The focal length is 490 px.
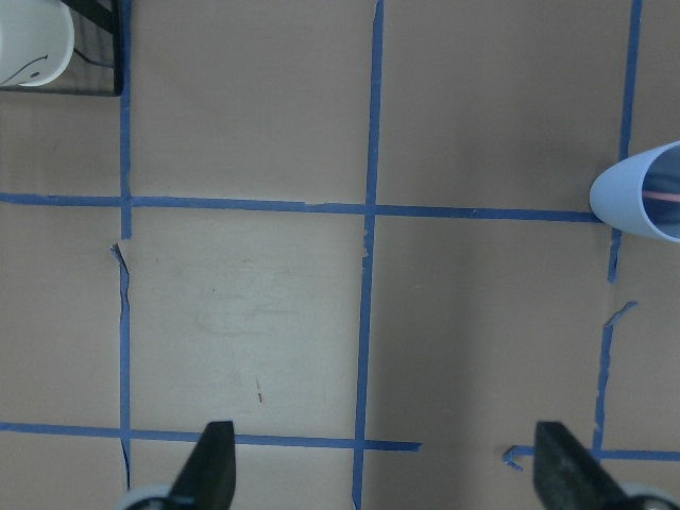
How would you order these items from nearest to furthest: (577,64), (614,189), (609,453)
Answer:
(614,189) → (577,64) → (609,453)

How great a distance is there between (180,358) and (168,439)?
86 millimetres

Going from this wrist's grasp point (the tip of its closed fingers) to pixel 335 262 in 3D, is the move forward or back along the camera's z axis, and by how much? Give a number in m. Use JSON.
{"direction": "forward", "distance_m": 0.329}

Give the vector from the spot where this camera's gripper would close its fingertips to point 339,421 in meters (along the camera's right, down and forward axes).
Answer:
(-0.016, 0.110, 0.343)

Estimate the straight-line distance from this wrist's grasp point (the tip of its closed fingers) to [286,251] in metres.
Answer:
0.341

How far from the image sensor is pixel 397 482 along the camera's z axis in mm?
508

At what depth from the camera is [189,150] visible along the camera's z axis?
0.481m

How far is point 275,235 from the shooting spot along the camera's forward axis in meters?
0.487

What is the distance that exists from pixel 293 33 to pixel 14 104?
0.925ft

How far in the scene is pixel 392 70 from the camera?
1.546 feet

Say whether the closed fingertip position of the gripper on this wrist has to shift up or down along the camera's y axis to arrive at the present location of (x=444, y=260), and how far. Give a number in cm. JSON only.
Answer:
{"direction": "up", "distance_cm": 5.4}

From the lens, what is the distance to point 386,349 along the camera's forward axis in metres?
0.496

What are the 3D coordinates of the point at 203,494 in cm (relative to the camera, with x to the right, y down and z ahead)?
(-3.2, 5.5, 11.4)

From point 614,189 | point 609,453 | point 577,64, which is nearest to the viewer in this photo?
point 614,189

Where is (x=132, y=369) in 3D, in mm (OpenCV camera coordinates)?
(-214, 114, 502)

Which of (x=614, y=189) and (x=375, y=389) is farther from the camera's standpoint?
(x=375, y=389)

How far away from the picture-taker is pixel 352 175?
1.578 feet

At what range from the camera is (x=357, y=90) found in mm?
474

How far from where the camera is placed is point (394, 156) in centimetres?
47.9

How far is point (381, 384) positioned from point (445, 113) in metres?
0.275

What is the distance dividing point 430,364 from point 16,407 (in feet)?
1.406

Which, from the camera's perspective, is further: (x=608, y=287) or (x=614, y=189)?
(x=608, y=287)

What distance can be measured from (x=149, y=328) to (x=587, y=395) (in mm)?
447

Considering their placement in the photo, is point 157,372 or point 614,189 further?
point 157,372

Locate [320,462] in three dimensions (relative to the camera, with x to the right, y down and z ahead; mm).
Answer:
(-23, 212, 507)

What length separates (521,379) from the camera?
0.496 meters

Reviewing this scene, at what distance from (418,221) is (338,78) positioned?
15.8 centimetres
